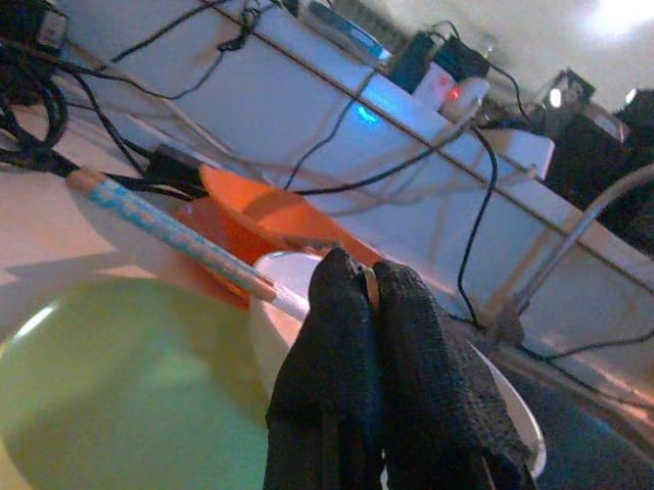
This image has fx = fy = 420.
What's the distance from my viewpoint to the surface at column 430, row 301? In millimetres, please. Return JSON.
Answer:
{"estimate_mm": 78}
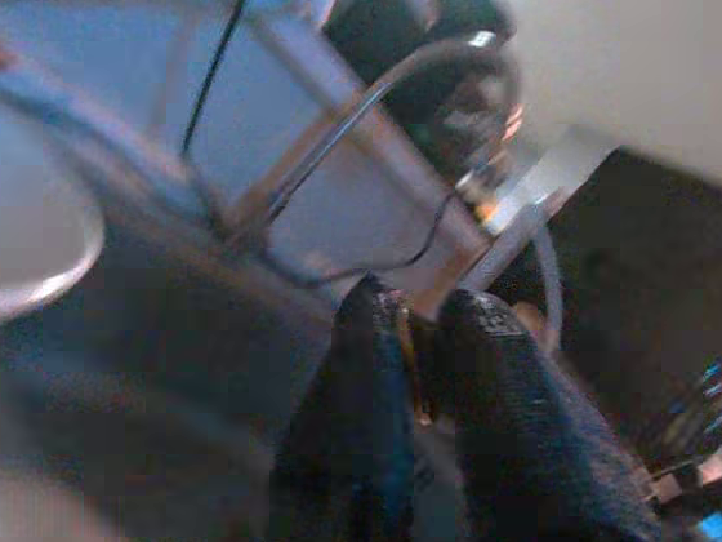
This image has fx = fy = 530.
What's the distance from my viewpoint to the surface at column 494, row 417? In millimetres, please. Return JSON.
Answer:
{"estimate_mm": 65}
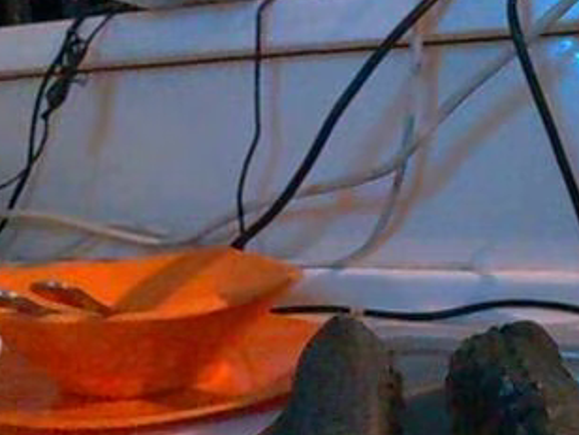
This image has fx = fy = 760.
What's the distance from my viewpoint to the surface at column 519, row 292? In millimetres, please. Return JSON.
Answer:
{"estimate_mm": 532}
